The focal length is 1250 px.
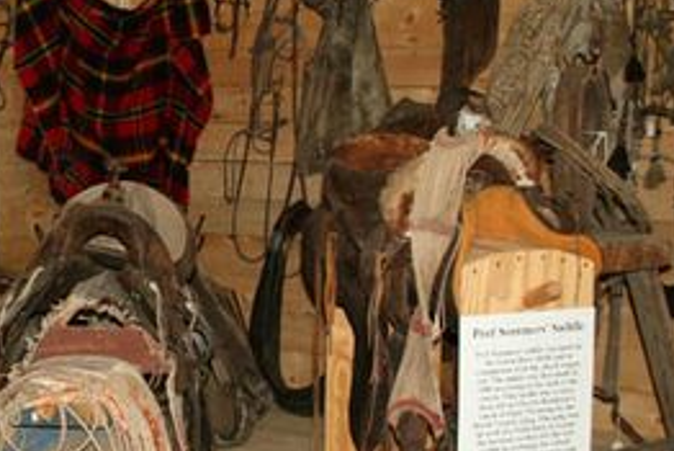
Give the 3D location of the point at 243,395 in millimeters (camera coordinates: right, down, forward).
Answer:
(-283, 509, 3729)

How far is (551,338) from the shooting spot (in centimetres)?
267

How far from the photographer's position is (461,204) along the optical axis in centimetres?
264

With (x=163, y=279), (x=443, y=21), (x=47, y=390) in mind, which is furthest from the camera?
(x=443, y=21)

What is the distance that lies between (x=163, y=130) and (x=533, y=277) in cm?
253

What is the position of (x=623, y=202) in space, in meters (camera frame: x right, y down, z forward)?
(0.77, -0.06, 3.46)

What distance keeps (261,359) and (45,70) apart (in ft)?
4.45

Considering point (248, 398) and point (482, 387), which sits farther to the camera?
point (248, 398)

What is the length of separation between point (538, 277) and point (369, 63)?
2052 millimetres

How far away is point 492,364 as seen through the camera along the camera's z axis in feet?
8.55

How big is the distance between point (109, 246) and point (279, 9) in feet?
5.21

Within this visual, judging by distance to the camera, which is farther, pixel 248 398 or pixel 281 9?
pixel 281 9

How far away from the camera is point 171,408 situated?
2.58 m

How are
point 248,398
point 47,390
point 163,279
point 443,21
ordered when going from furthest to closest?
1. point 443,21
2. point 248,398
3. point 163,279
4. point 47,390

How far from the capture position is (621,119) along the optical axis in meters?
4.07

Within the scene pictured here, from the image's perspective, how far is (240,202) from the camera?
4997 millimetres

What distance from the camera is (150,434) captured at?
2.40m

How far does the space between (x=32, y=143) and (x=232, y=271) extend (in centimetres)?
97

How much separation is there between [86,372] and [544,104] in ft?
6.64

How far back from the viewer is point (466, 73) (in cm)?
440

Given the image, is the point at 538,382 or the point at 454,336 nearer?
the point at 538,382

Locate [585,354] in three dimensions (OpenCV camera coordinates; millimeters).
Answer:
(524, 274, 2722)

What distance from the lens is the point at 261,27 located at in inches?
188
